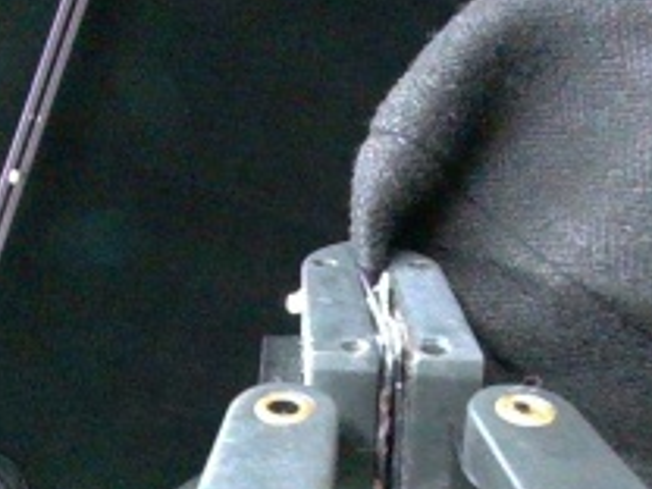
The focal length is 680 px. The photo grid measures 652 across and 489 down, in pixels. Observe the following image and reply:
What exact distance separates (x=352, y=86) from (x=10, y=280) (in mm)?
742

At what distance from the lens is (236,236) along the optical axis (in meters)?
1.348

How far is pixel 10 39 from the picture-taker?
111.6 cm

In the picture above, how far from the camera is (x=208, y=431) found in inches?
56.19

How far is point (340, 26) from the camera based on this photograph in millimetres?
1323

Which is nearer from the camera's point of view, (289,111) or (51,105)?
(51,105)

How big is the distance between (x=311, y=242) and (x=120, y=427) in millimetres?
539

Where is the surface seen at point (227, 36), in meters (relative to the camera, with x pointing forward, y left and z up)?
(1.251, 0.182, 0.382)

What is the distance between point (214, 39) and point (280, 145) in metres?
0.233

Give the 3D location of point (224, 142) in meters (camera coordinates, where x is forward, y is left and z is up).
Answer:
(1.295, 0.194, 0.193)

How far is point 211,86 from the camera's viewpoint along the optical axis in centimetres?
126.3

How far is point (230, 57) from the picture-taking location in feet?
4.144

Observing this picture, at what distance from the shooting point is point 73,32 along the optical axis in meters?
1.127

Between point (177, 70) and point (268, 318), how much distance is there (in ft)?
1.719

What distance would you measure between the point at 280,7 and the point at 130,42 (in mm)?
285

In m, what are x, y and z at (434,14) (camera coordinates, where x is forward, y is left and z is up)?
(1.385, -0.216, 0.464)

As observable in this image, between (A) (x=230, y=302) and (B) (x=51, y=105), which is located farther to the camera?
(A) (x=230, y=302)

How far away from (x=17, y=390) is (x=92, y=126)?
0.517m

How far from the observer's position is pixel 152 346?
4.394 feet

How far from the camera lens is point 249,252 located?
1.366m
